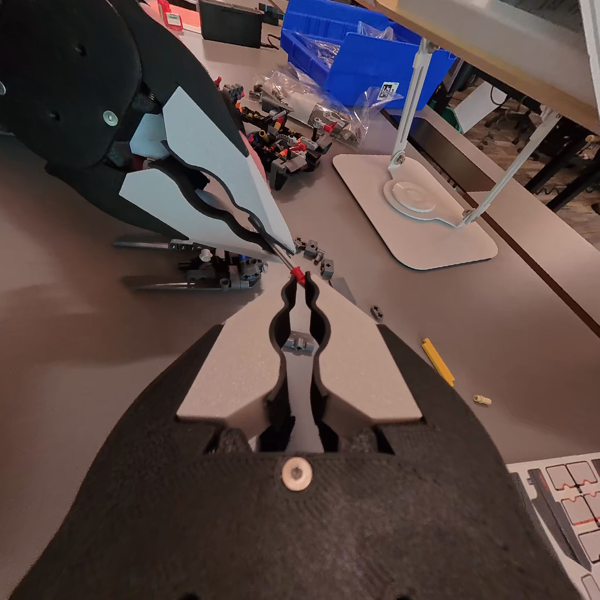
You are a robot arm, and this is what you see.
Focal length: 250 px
Roughly how much farther back than the spot at (48, 587) is the sticker sheet at (568, 506), in m?
0.135 metres
Which is farther away in this picture, the spot at (16, 418) or the spot at (263, 354)?
The spot at (16, 418)
Depth estimate for the spot at (551, 434), please. (in m)
0.206 metres
Could you estimate how far the spot at (555, 42) is from the camera, in m?
0.167 metres
